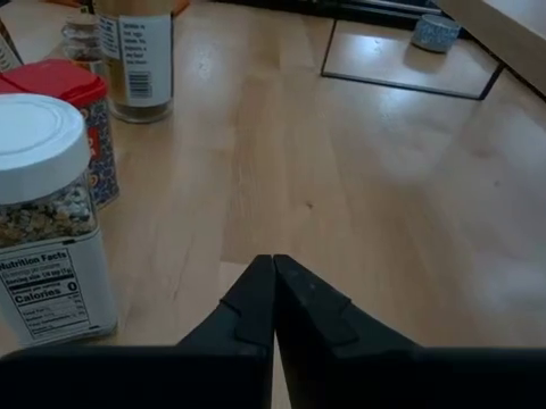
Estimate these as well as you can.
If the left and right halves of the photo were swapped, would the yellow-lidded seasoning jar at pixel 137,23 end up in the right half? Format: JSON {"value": "yes"}
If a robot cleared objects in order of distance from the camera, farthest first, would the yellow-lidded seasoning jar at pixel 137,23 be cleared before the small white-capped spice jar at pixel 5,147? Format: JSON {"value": "yes"}
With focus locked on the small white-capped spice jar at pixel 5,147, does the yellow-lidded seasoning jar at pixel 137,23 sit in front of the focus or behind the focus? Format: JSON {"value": "behind the focus"}
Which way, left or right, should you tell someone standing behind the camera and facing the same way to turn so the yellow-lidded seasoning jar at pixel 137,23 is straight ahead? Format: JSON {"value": "left"}
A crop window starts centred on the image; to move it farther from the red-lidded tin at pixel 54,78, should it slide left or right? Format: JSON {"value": "right"}
